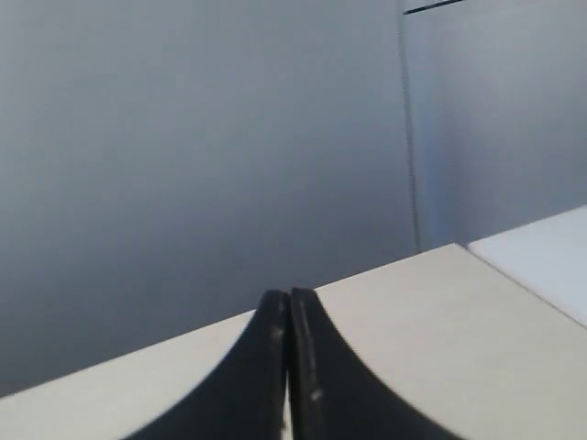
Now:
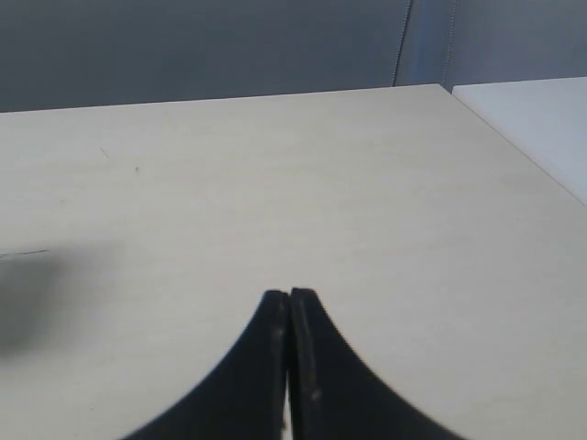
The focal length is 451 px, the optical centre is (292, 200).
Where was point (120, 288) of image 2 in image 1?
out of view
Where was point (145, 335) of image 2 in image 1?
out of view
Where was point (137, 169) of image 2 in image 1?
hidden
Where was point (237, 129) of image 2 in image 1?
hidden
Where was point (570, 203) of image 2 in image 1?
out of view
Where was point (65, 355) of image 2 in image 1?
out of view
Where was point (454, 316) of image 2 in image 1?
out of view
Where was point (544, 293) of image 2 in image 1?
out of view
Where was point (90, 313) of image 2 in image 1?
out of view
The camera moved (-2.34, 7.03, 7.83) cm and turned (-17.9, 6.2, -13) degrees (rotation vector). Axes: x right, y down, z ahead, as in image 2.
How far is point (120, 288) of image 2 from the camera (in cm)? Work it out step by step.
Same point in image 1: out of view, so can't triangulate
Estimated depth ≈ 35.9 cm
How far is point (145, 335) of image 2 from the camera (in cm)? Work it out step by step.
Same point in image 1: out of view, so can't triangulate
Estimated depth ≈ 32.4 cm
